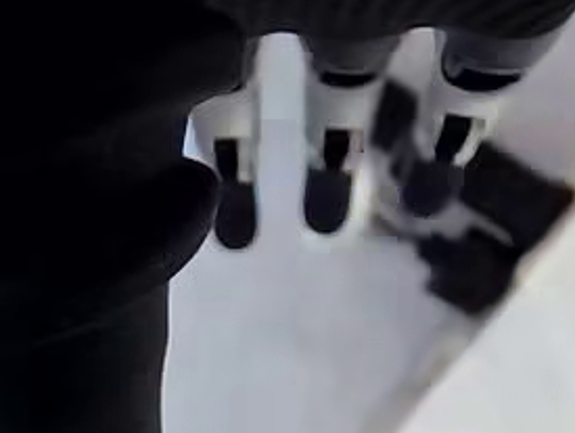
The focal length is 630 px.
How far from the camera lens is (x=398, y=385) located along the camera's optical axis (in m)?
0.480

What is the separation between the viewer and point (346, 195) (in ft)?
0.545

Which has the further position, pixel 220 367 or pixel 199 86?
pixel 220 367

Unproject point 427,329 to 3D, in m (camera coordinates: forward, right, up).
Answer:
(0.470, 0.107, -0.085)

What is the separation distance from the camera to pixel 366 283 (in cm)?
47.4

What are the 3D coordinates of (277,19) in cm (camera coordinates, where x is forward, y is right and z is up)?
(8.3, -0.1, 2.4)

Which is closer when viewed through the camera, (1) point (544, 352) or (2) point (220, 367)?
(1) point (544, 352)

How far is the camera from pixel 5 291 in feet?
0.168

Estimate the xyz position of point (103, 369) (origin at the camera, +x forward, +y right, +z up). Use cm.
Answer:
(6.0, -1.8, -1.5)

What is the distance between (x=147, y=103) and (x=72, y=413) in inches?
1.21

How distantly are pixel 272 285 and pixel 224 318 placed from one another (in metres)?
0.051

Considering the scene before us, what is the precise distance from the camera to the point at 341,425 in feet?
1.625

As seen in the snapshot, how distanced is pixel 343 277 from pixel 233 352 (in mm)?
114

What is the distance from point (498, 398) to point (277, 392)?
0.200 meters

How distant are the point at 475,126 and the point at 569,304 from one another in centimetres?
21.5

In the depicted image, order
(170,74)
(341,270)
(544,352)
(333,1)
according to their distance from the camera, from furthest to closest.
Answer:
1. (341,270)
2. (544,352)
3. (333,1)
4. (170,74)

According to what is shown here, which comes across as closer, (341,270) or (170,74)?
(170,74)

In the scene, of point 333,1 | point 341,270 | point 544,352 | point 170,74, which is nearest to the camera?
point 170,74

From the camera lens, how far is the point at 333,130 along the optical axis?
0.142 meters

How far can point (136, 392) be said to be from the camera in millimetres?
65

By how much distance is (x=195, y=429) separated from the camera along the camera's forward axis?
1.721 feet

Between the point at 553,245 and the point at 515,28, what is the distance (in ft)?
0.936

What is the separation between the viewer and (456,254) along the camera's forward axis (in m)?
0.401
